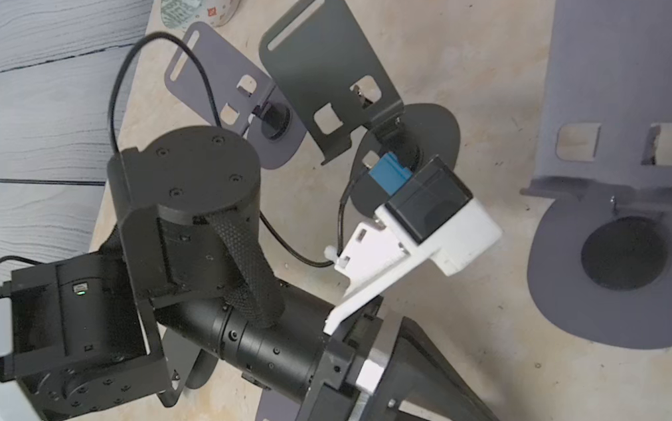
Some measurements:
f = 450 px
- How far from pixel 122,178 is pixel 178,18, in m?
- 0.402 m
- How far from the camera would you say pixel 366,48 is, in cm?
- 28.1 cm
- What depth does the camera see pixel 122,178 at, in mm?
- 178 mm
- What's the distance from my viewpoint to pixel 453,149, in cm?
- 32.7 cm
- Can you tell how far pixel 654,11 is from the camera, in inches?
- 7.4 in
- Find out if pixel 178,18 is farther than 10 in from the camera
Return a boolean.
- true
